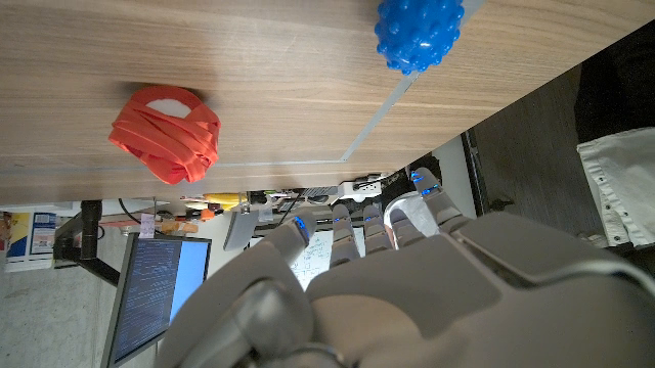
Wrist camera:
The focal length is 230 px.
Say the depth of the spot at <253, 219>. Measure in cm. A rough figure will do. Use a full sentence. The spot at <253, 219> has a depth from the camera of 182 centimetres.
which one closer to camera, the spot at <161, 144> or the spot at <383, 27>? Use a full sentence. Measured from the camera, the closer of the spot at <161, 144> and the spot at <383, 27> is the spot at <383, 27>.
What's the z-distance of the spot at <241, 176> from the camera, in cm? A rough figure will do. Use a full sentence. The camera depth at the spot at <241, 176> is 59 centimetres.
How far does the camera sit from the spot at <507, 115>, in cm? A rough figure will do. Use a full sentence. Looking through the camera, the spot at <507, 115> is about 162 centimetres away.
What is the depth value of the spot at <586, 56>, in cm? A rough figure will do. Use a full sentence. From where the picture was taken, the spot at <586, 56> is about 28 centimetres away.
The spot at <338, 168> closer than 30 centimetres to the lens? Write 1 for yes and 0 for no. 0
what is distance between the spot at <161, 144> and the spot at <253, 219>
Measure in cm. A rough figure will do. Use a full sentence. The straight-line distance between the spot at <161, 144> and the spot at <253, 219> is 166 centimetres.
